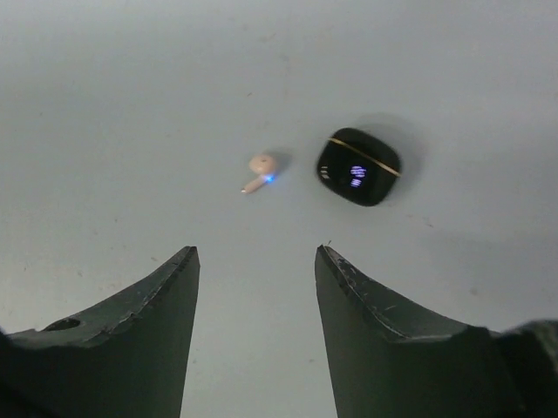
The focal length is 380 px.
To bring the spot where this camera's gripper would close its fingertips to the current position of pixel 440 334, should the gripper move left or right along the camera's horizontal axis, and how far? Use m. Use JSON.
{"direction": "right", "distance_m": 0.036}

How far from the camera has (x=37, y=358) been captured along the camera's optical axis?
1.72 inches

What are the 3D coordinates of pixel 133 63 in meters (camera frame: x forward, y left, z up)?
(0.269, 0.107, 0.107)

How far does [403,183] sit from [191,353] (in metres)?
0.202

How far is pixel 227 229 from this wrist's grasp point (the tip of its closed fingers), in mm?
130

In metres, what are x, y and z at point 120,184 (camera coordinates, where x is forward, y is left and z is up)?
(0.276, 0.120, 0.019)

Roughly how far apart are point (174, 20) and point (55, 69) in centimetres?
9.8

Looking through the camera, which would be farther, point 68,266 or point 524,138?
point 68,266

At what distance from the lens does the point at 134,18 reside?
26.6 cm

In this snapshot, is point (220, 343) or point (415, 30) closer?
point (415, 30)

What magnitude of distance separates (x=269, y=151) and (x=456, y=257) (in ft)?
0.500

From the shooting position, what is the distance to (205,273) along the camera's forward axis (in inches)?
10.99

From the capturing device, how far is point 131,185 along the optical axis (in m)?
0.276

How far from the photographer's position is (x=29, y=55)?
0.890 ft

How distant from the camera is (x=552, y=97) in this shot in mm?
260

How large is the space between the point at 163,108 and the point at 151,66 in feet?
0.103

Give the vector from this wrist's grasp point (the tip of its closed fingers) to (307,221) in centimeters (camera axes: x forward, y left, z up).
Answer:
(12.4, -2.9, 0.9)

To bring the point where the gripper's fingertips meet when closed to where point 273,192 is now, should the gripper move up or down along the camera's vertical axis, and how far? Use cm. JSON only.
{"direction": "up", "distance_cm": 2.9}

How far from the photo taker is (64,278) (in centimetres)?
28.5

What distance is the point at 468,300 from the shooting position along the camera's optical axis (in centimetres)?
27.3

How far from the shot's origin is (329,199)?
0.271 metres

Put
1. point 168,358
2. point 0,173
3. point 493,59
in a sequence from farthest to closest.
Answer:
point 0,173, point 493,59, point 168,358

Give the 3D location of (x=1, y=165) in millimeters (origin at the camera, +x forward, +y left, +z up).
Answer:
(280, 218, 35)

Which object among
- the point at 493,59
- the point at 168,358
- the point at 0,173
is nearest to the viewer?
the point at 168,358

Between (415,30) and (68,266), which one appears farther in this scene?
(68,266)

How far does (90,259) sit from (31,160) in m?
0.089

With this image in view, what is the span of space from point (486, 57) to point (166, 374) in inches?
10.94
